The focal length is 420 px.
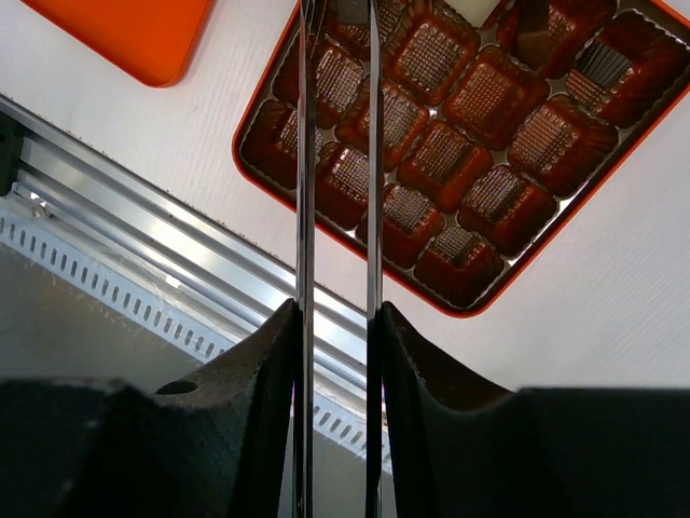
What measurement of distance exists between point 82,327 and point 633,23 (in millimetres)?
474

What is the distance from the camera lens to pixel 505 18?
217 mm

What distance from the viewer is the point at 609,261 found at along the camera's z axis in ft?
0.92

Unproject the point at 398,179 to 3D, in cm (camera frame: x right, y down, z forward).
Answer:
(3.3, -5.1, 27.1)

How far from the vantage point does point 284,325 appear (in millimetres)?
115

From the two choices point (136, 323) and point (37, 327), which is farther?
point (37, 327)

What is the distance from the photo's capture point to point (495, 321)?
0.31 metres

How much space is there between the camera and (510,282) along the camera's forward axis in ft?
0.79

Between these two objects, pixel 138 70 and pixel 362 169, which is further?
pixel 138 70

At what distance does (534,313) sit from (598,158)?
0.415ft

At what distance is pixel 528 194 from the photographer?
0.27 meters

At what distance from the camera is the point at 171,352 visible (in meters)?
0.39

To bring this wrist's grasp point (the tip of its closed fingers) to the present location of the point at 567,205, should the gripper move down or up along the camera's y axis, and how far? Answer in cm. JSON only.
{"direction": "up", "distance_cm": 4.6}

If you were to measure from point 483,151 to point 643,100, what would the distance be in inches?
3.29

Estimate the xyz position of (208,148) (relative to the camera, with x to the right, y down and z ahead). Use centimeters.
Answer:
(-10.3, -8.2, 31.4)

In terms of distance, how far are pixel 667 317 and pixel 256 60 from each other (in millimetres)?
331

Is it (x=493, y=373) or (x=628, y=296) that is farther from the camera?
(x=493, y=373)

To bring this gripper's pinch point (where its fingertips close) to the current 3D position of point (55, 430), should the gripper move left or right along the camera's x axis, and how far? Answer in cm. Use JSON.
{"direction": "left", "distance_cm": 1.9}

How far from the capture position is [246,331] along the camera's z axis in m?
0.36

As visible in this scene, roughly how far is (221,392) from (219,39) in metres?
0.28

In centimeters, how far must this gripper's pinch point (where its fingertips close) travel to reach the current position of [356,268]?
17.4

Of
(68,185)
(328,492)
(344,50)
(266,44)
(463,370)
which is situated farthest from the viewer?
(328,492)

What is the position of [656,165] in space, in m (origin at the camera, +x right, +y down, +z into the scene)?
(0.189, -0.057, 0.256)

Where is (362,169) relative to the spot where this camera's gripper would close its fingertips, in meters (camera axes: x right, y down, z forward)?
(0.013, -0.077, 0.131)

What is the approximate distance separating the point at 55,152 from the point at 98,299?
5.20 inches

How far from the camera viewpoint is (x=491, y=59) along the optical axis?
9.61 inches

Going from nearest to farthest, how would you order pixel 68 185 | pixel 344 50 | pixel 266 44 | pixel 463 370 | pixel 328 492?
pixel 463 370, pixel 344 50, pixel 266 44, pixel 68 185, pixel 328 492
